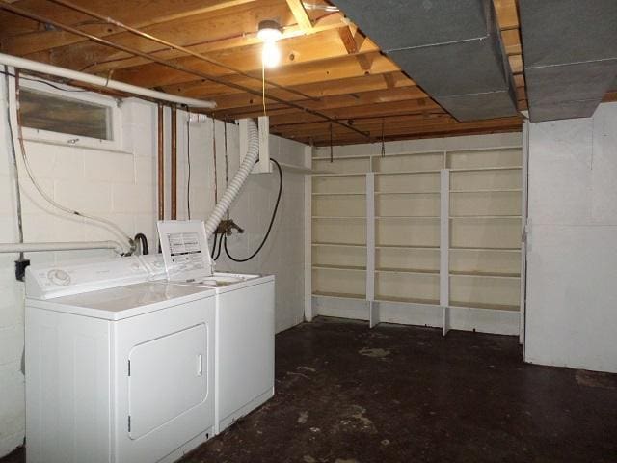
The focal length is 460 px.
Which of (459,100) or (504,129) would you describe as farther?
(504,129)

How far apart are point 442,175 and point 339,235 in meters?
1.48

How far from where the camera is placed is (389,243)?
5.32 meters

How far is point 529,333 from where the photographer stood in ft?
12.6

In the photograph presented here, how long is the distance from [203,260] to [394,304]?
277 cm

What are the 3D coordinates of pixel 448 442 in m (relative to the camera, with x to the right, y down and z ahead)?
(0.79, 1.19, 2.61)

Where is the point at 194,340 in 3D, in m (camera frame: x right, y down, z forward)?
(-0.61, 0.58, 2.45)

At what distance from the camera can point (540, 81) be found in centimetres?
243

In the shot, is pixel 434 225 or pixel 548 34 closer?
pixel 548 34

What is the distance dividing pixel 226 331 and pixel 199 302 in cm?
31

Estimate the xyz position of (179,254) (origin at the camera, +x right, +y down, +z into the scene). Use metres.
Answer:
(-0.84, 0.15, 3.02)

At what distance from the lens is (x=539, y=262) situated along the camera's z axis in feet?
12.5

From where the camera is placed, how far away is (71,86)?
2705 mm

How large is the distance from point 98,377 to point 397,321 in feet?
12.6

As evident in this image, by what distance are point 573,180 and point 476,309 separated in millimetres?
1605

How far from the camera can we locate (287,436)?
8.80 feet

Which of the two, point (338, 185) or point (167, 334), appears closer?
point (167, 334)

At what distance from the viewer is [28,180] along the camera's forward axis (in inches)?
96.7

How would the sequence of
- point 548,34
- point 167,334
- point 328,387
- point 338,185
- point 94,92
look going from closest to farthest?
point 548,34 → point 167,334 → point 94,92 → point 328,387 → point 338,185

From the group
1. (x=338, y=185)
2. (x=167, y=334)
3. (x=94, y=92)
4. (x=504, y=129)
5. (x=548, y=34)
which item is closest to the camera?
(x=548, y=34)

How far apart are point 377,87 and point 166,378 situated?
218 cm

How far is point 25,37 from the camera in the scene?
2391 mm

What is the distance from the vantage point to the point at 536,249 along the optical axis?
3.80 m
